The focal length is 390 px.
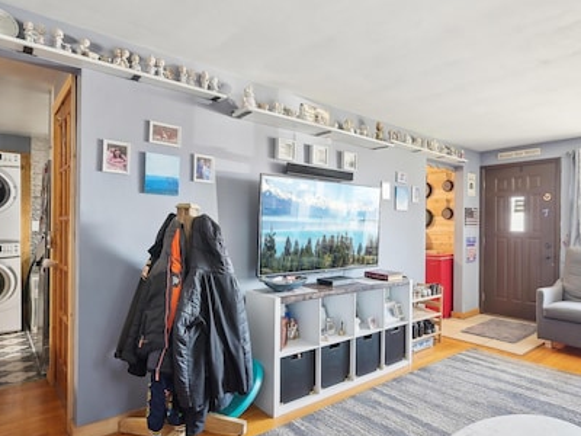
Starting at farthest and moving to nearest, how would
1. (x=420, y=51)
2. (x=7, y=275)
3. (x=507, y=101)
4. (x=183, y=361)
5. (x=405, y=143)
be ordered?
1. (x=7, y=275)
2. (x=405, y=143)
3. (x=507, y=101)
4. (x=420, y=51)
5. (x=183, y=361)

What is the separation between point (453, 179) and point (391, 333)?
279 cm

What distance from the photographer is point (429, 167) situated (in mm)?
5184

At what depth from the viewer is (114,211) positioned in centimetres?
246

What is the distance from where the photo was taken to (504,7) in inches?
72.5

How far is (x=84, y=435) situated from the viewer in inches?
92.2

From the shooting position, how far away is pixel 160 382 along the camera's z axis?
80.7 inches

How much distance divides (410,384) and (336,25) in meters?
2.52

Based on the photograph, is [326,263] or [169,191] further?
[326,263]

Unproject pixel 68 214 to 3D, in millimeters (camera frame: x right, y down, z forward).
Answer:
(-1332, -17, 2653)

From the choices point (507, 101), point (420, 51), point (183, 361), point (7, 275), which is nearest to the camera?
point (183, 361)

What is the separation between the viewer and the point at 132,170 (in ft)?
8.24

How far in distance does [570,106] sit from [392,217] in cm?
189

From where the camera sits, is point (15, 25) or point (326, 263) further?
point (326, 263)

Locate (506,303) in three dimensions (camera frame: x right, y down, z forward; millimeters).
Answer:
(2954, 1161, 4919)

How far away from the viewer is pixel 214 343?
6.82 feet

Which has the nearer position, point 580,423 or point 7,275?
point 580,423

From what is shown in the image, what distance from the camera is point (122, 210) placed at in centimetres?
248

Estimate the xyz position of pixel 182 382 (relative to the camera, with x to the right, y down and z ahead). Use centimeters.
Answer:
(-50, 80, 196)

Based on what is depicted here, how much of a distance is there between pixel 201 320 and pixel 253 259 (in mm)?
900

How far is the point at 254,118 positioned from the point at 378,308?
5.86 feet

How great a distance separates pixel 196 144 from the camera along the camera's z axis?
2.73 meters

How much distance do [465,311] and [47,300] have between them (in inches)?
181
